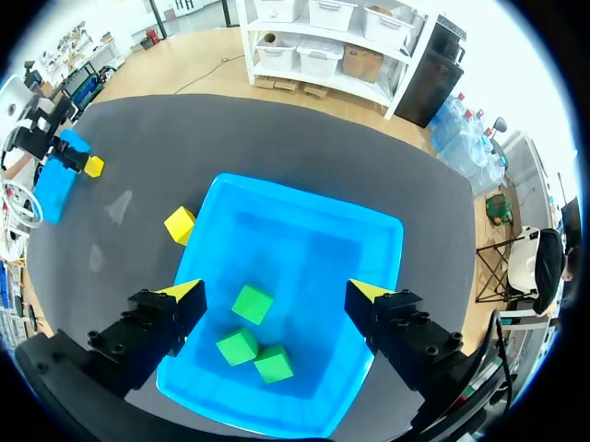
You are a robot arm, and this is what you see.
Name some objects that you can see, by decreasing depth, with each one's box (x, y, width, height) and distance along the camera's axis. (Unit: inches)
white metal shelf: [254, 60, 138, 46]; 41.7 in
white plastic bin: [255, 34, 45, 37]; 39.5 in
brown cardboard box: [343, 43, 41, 40]; 37.3 in
white plastic bin: [297, 37, 47, 40]; 36.3 in
blue plastic tray: [157, 174, 246, 264]; 8.2 in
yellow cube: [164, 206, 31, 40]; 7.6 in
green cube: [231, 285, 42, 40]; 6.3 in
green cube: [217, 328, 41, 38]; 5.8 in
green cube: [254, 345, 40, 38]; 5.5 in

